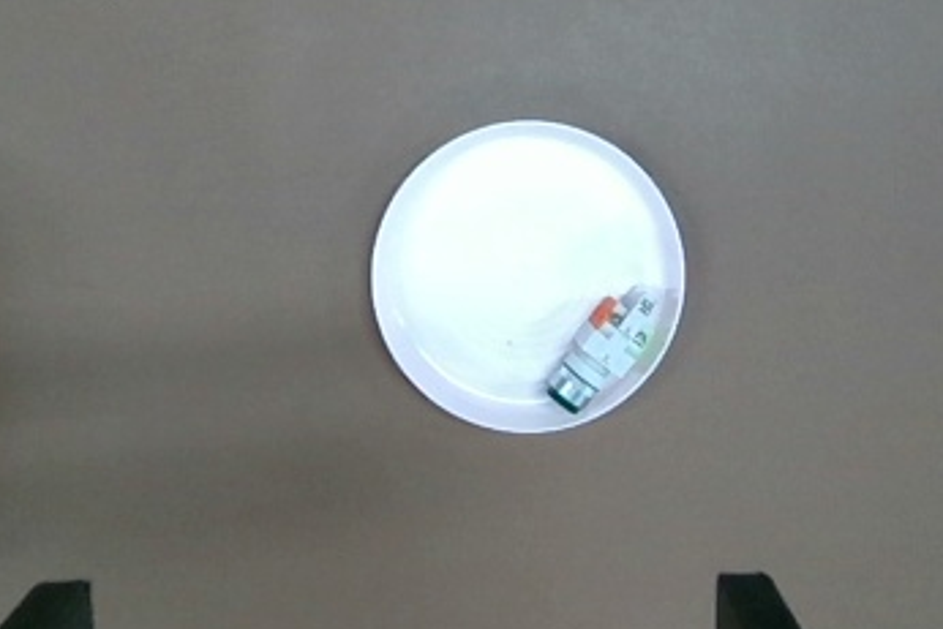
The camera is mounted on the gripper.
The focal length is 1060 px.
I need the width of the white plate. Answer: About 0.185 m.
